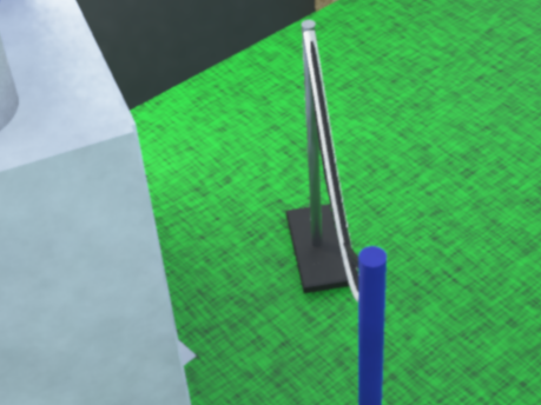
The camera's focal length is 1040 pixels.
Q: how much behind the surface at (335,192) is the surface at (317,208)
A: ~8.2 inches.
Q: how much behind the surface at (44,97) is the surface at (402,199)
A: ~21.0 inches.
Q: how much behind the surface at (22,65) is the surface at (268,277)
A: ~16.7 inches.
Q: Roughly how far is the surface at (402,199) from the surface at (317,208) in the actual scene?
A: ~6.4 inches.
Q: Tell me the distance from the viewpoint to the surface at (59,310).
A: ~32.9 inches.
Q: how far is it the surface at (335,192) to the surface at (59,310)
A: ~11.6 inches.
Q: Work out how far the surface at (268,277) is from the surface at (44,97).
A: ~20.2 inches.
